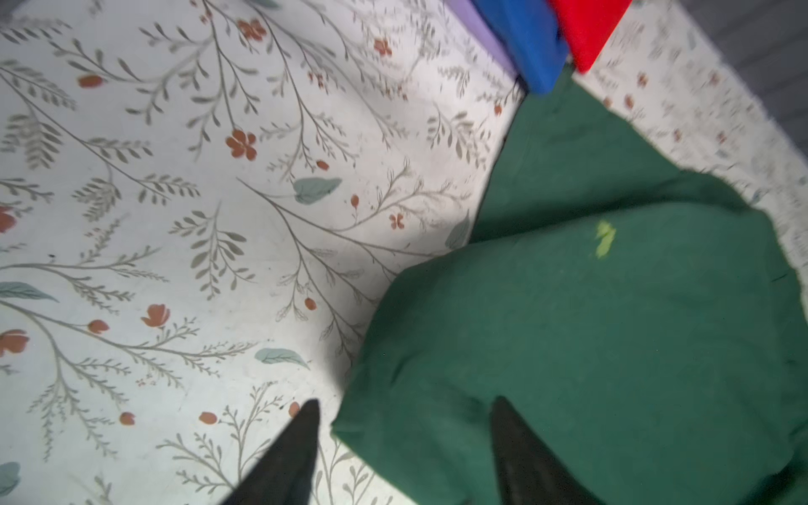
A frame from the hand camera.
1. Lining up with the lavender cloth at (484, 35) — what's the left/right and up/down move for the gripper?
A. right 2.8in, up 5.3in
B. left 2.8in, down 5.3in
C. left 2.8in, up 5.3in
D. right 2.8in, down 5.3in
A
2. Measured only along the gripper's pointing direction, how far away from the fingertips is the lavender cloth?
A. 13.1in
B. 9.1in
B
